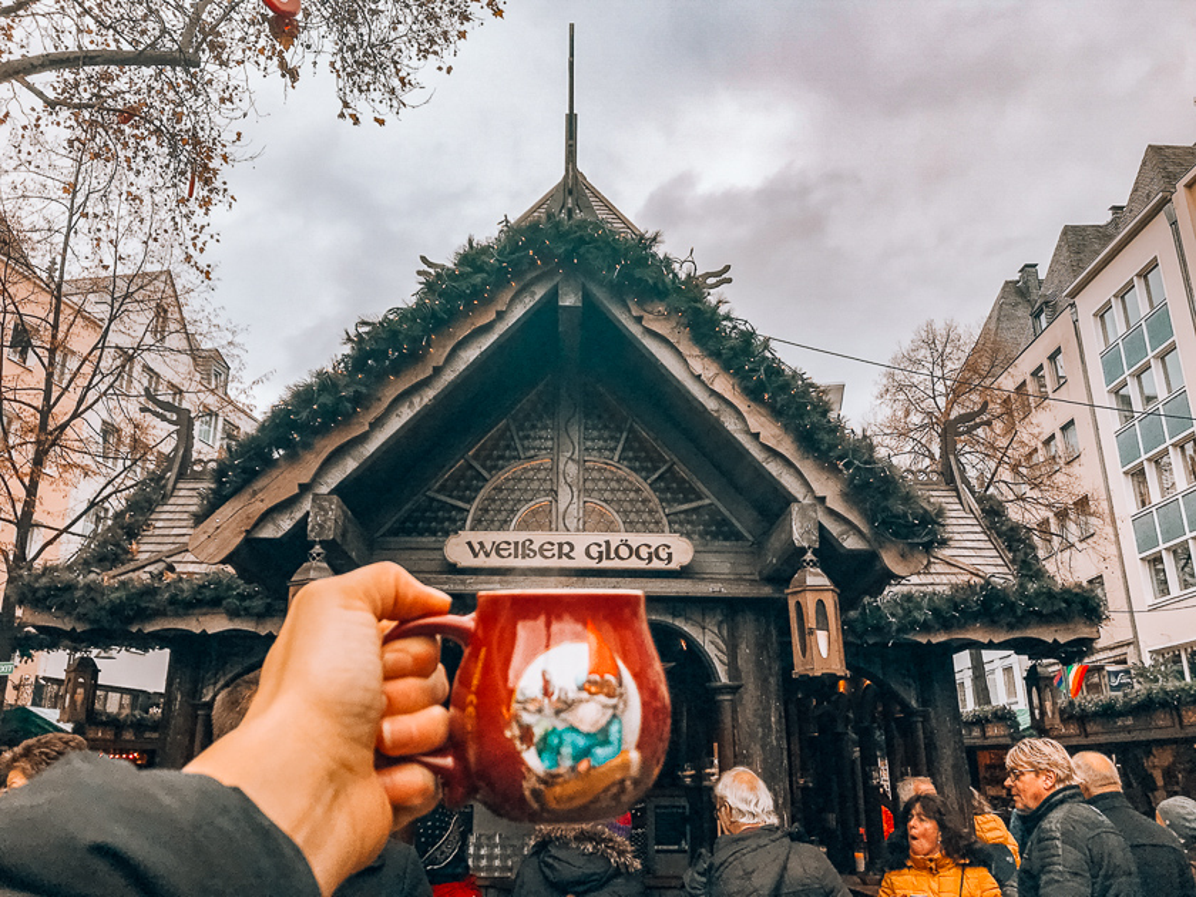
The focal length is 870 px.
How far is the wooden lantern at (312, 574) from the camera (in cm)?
511.3
